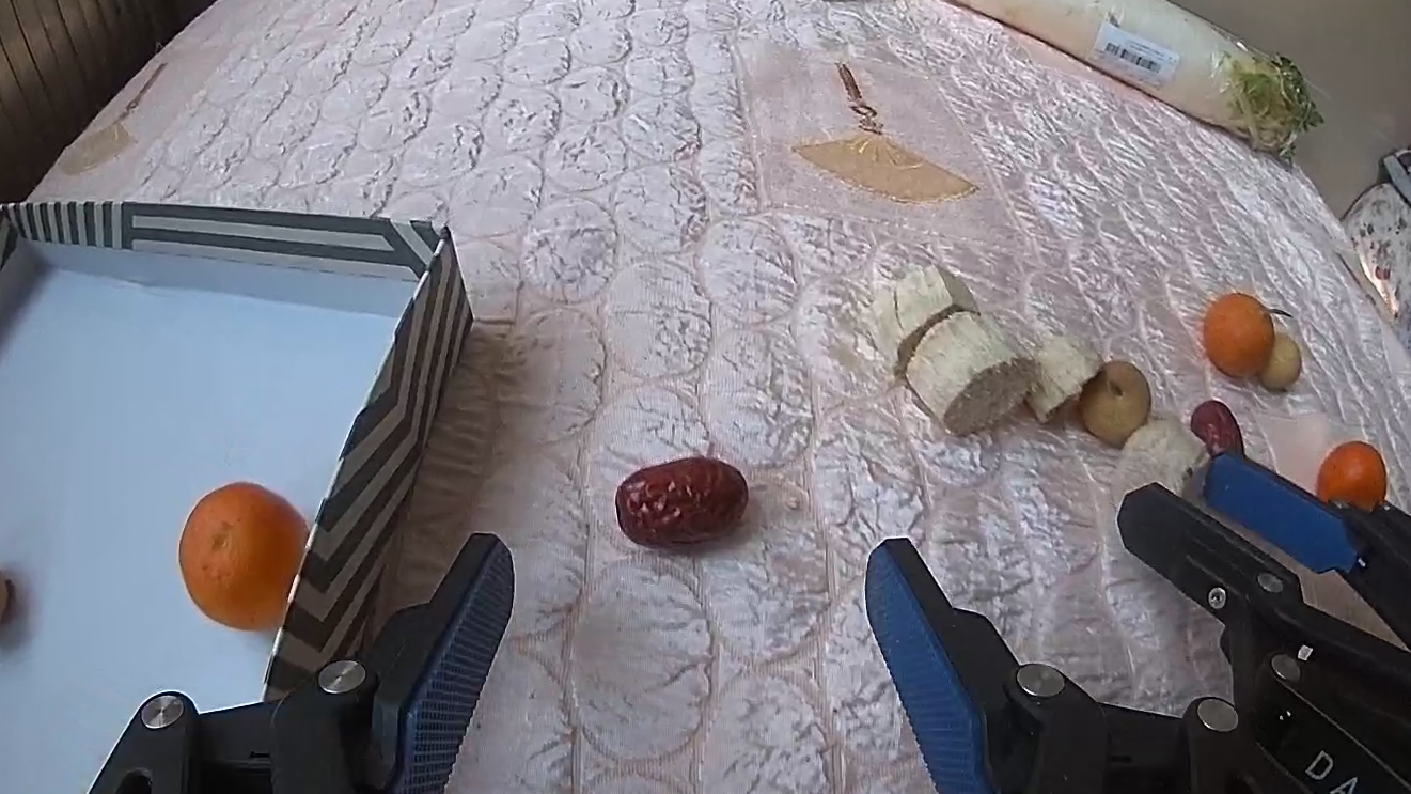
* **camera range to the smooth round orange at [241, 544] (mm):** 108
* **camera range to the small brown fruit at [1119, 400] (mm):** 162
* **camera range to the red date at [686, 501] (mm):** 139
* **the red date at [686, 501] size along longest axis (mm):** 29
